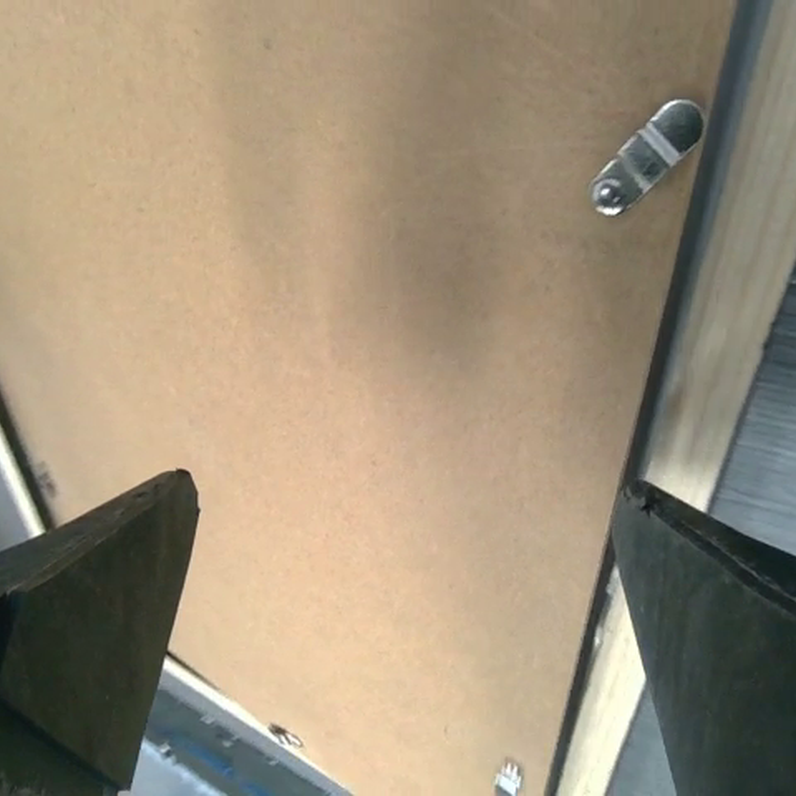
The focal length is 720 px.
Where's the brown backing board at (x=314, y=302) relative to the claw, left or right? -> left
gripper pushed 100mm where it points... still short of the brown backing board at (x=314, y=302)? (yes/no) -> No
